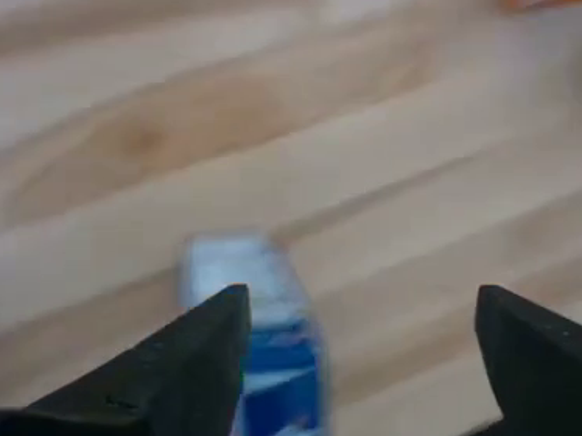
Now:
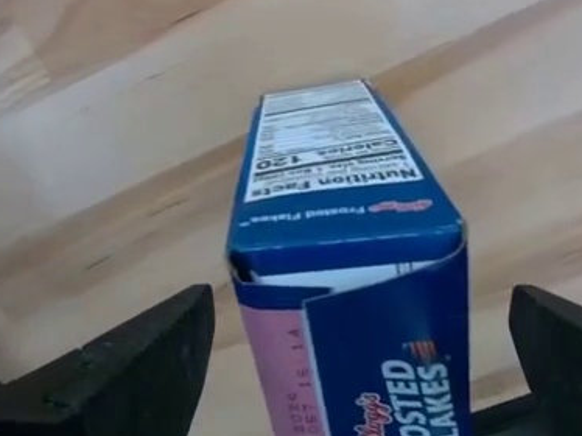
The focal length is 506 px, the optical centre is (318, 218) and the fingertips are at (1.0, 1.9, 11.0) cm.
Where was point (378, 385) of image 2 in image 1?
out of view
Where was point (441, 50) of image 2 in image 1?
[318, 214]
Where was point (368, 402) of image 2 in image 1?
out of view
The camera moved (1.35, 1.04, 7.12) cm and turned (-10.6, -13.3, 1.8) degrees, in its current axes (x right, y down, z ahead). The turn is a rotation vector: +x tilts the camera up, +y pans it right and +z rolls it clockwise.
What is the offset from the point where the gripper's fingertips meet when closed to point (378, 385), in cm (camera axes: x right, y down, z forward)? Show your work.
Same point in image 1: out of view, so can't triangulate
Depth ≈ 9.3 cm
Right of the camera = (x − centre x) × depth ÷ focal length = (378 − 318) × 9.3 ÷ 506 = 1.1 cm
Down from the camera = (y − centre y) × depth ÷ focal length = (385 − 218) × 9.3 ÷ 506 = 3.1 cm
Offset = (right, down, depth) − fingertips = (1.1, 3.1, 9.3) − (1.0, 1.9, 11.0) = (0.1, 1.2, -1.7) cm
Between the fingers? yes
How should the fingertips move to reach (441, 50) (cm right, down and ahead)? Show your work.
Same point in image 1: (318, 214)
Lens distortion: small
Corrected for the turn = (318, 214) rotated by (10.6, 13.3, -1.8) degrees = (437, 115)
Shift in y = 115 − 50 = 65 px
Pixels from centre = 115 − 218 = -103 px
Depth = (focal length × move down − pixels from centre × move ahead) ÷ shift = (506 × 1.04 − (-103) × 7.12) ÷ 65 = (526.24 − (-733.36)) ÷ 65 = 1259.6 ÷ 65 = 19.4 cm
Right of the camera = (x − centre x) × depth ÷ focal length = (441 − 318) × 19.4 ÷ 506 = 4.7 cm
Down from the camera = (y − centre y) × depth ÷ focal length = (50 − 218) × 19.4 ÷ 506 = -6.4 cm
Offset = (right, down, depth) − fingertips = (4.7, -6.4, 19.4) − (1.0, 1.9, 11.0) = (3.7, -8.3, 8.4) cm
Between the fingers? no
